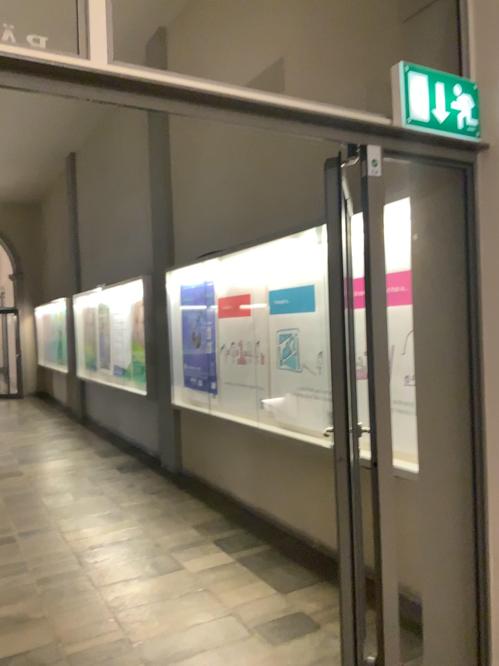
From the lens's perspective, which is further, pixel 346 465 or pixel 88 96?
pixel 346 465

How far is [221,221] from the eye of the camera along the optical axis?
4.91 meters

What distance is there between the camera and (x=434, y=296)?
2164 millimetres

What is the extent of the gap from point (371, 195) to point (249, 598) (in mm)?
2432

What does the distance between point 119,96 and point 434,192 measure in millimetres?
1319

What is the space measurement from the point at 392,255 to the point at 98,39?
198 cm

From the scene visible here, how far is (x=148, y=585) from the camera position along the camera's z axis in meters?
3.37

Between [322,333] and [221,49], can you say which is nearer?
[322,333]

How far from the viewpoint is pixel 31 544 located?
13.3 ft

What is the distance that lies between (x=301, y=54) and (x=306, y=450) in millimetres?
2744

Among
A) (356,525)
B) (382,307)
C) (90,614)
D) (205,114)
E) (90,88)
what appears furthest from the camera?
(90,614)

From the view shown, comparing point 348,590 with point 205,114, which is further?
point 348,590

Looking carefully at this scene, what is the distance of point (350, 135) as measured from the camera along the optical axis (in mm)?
1697

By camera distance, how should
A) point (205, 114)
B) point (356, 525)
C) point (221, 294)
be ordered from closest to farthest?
point (205, 114) < point (356, 525) < point (221, 294)

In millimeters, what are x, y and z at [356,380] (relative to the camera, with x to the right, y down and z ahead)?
(456, 229, 2354)

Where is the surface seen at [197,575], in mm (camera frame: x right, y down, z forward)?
(-320, 1566, 3494)

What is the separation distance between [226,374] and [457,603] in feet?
9.97

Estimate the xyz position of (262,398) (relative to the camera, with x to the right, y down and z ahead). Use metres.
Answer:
(0.11, 0.57, 4.41)

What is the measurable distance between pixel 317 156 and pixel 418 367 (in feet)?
6.77

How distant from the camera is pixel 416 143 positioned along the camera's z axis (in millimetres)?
1809

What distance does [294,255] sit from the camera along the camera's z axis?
3.95 metres

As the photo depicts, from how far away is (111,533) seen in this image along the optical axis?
167 inches

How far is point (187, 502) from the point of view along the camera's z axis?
498cm
